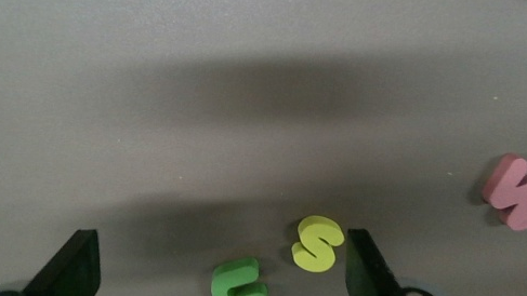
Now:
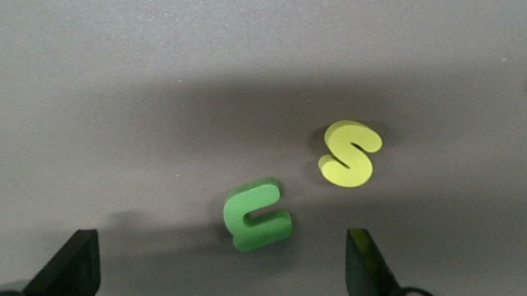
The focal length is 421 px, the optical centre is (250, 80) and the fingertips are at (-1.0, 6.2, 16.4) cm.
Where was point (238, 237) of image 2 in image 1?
out of view
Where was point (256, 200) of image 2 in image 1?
[238, 279]
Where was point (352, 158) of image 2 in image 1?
[319, 249]
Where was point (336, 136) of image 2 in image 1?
[306, 231]
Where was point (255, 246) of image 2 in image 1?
out of view
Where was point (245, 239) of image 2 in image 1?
out of view
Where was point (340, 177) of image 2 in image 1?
[308, 264]
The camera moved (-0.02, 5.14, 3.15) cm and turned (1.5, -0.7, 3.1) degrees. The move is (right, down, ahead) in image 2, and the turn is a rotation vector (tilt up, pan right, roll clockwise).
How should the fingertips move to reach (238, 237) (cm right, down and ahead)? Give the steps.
Same point in image 1: out of view, so can't triangulate
Depth by eye ≈ 16.1 cm
Right of the camera = (x - centre x) · depth / focal length = (238 - 250) · 16.1 / 421 = -0.5 cm
Down from the camera = (y - centre y) · depth / focal length = (237 - 80) · 16.1 / 421 = 6.0 cm
From the fingertips = (right, down, depth) - fingertips = (-0.5, 6.0, 16.1) - (-1.0, 6.2, 16.4) = (0.5, -0.2, -0.3) cm
Is that point where the fingertips would close? yes
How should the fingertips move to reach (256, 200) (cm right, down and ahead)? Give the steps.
Same point in image 1: (238, 279)
Lens distortion: small
With the camera's turn undone = (238, 279) rotated by (-1.5, 0.7, -3.1) degrees = (254, 293)
Parallax in y = 293 - 200 = 93 px
Pixels from centre = 293 - 80 = 213 px
Depth = (focal length · move down - pixels from centre · move ahead) / parallax = (421 · 5.14 - 213 · 3.15) / 93 = (2163.94 - 670.95) / 93 = 1492.99 / 93 = 16.1 cm
Right of the camera = (x - centre x) · depth / focal length = (256 - 250) · 16.1 / 421 = 0.2 cm
Down from the camera = (y - centre y) · depth / focal length = (200 - 80) · 16.1 / 421 = 4.6 cm
From the fingertips = (right, down, depth) - fingertips = (0.2, 4.6, 16.1) - (-1.0, 6.2, 16.4) = (1.2, -1.6, -0.3) cm
Is that point where the fingertips would close? maybe
